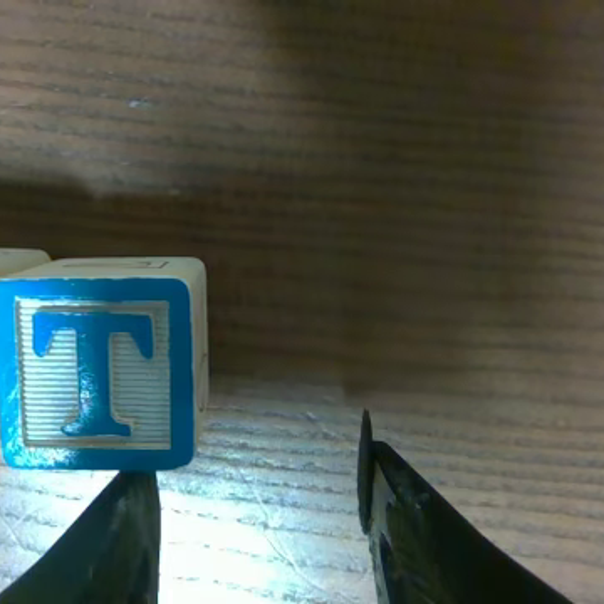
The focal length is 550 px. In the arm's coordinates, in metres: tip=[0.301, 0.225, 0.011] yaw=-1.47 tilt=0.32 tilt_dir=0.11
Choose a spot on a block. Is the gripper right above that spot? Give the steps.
Block: pixel (98, 328)
Going straight down, the gripper lands at: (247, 453)
Gap right in the picture ≈ -0.022 m
Gap up in the picture ≈ 0.031 m
Picture right, in the arm's axes = (cos(yaw), sin(yaw)) = (cos(-1.47), sin(-1.47)) = (0.101, -0.995)
Picture up, in the arm's axes = (-sin(yaw), cos(yaw)) = (0.995, 0.101)
Move = gap right × picture right + gap up × picture up = -0.022 × (0.101, -0.995) + 0.031 × (0.995, 0.101) = (0.029, 0.025) m
Target = tip + move = (0.301, 0.225) + (0.029, 0.025) = (0.330, 0.250) m
Length of the move = √(0.029² + 0.025²) = 0.038 m
Lined up (within 0.02 m)? 0.038 ≥ 0.02, so no
